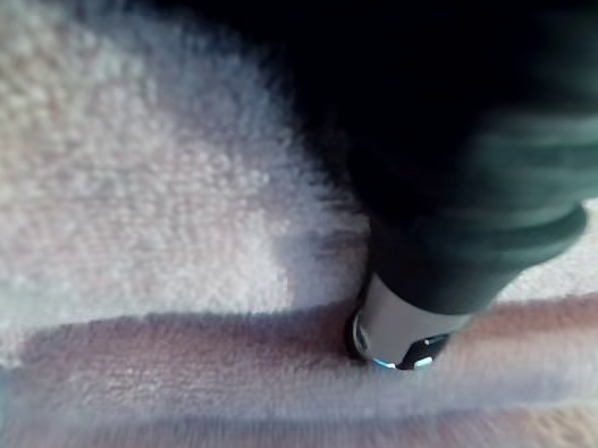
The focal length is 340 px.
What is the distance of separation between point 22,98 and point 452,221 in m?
0.094

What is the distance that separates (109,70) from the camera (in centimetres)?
7.5

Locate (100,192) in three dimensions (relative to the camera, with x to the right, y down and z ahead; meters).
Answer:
(-0.050, -0.008, 0.089)

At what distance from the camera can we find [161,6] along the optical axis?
6.7 cm

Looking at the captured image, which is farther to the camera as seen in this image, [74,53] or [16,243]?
[16,243]

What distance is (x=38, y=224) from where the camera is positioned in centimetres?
9.1

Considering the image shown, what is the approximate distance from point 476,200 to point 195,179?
0.214 feet

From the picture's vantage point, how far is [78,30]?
7.0 centimetres

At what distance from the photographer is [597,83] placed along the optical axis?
1.87 inches

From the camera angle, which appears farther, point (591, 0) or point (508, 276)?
point (508, 276)

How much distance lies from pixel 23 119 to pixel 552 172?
0.109m

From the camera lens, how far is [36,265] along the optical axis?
96mm

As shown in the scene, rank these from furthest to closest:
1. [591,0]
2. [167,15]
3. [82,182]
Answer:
[82,182] → [167,15] → [591,0]

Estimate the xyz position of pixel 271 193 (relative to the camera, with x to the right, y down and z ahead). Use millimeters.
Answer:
(-7, -8, 89)

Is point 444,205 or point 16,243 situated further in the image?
point 16,243

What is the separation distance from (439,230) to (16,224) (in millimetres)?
103

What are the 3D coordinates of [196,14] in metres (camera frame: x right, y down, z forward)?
(-0.019, -0.040, 0.067)

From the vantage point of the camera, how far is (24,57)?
0.072m

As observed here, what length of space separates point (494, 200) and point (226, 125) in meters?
0.060

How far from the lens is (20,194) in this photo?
8.7cm

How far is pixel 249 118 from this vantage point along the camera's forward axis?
0.262 ft

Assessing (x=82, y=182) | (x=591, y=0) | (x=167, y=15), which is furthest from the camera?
(x=82, y=182)

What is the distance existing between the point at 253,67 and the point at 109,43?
0.029 metres
